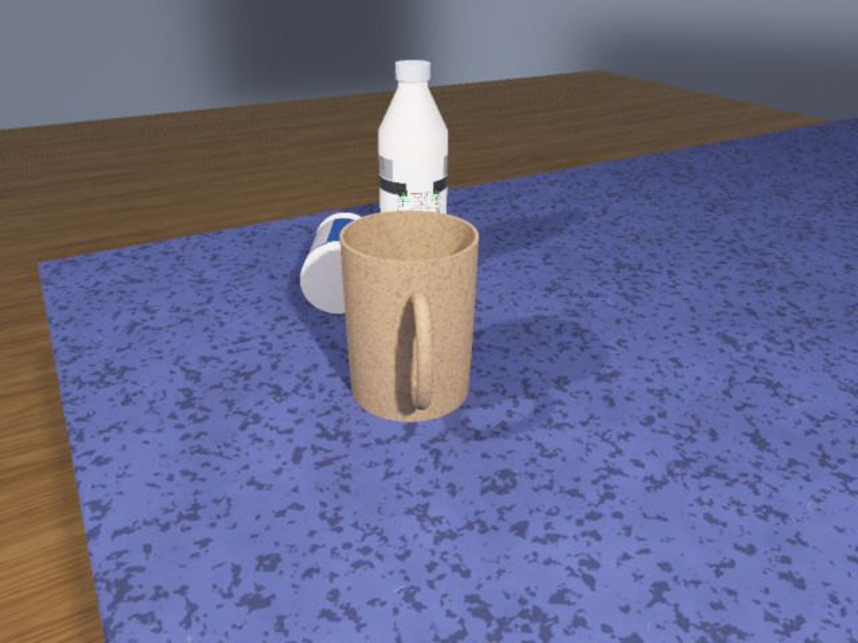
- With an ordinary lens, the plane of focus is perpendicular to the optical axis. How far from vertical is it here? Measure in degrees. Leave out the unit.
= 29
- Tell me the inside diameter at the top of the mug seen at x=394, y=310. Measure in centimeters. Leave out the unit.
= 9
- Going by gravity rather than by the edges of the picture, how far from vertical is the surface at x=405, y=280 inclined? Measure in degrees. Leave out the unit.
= 0
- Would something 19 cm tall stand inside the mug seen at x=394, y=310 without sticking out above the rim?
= no
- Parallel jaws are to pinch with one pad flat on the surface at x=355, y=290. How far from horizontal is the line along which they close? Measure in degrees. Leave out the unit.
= 1
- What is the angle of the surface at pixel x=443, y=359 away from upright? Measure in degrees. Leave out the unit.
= 1
